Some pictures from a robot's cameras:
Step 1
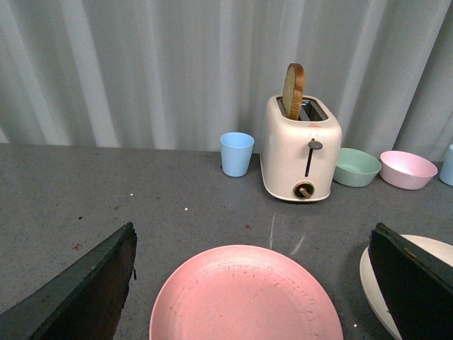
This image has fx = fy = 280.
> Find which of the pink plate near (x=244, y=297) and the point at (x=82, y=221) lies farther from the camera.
The point at (x=82, y=221)
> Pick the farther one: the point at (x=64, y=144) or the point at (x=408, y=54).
The point at (x=64, y=144)
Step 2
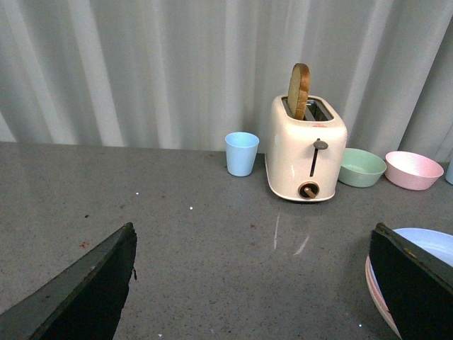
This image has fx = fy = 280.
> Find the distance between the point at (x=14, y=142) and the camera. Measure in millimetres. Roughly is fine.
796 mm
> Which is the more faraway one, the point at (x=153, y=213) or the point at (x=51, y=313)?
The point at (x=153, y=213)
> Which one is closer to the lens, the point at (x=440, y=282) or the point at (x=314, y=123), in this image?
The point at (x=440, y=282)
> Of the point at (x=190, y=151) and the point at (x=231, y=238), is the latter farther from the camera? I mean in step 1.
No
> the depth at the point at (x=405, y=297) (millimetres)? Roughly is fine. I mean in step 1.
81 mm
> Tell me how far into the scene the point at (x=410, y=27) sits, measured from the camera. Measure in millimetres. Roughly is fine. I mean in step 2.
586 mm
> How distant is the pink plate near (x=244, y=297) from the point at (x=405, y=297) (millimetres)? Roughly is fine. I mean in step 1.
339 mm
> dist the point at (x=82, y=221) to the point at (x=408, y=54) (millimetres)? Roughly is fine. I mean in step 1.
743 mm
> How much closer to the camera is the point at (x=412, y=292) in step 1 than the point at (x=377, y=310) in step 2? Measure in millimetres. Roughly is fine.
296 mm
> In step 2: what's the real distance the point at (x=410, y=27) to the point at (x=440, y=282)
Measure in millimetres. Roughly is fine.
699 mm
